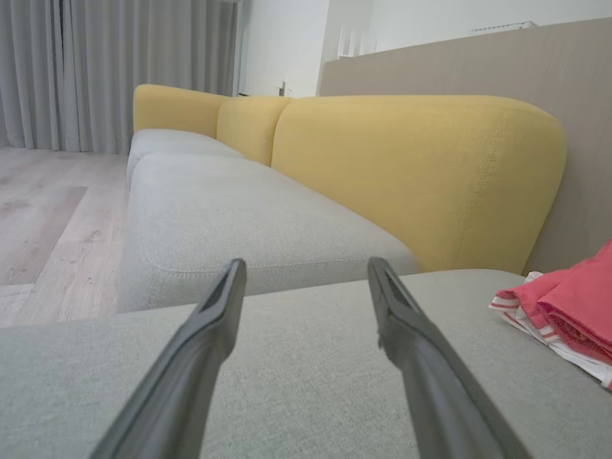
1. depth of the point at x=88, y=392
roughly 183 millimeters
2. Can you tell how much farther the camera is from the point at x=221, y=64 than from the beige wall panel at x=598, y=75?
roughly 2570 millimeters
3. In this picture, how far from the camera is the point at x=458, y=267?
roughly 673 millimeters
